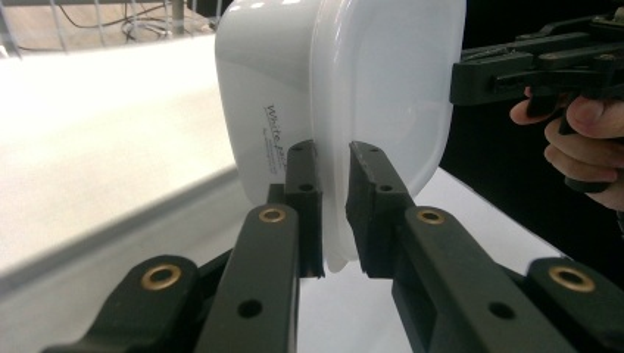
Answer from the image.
**Estimate depth: the container at 346,96. A rough figure will do. Answer in a sentence.**
The camera's distance to the container at 346,96 comes out to 12 centimeters.

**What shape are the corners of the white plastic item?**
Its corners are smoothly rounded.

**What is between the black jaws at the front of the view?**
The edge of a white plastic container

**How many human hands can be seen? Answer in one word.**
One

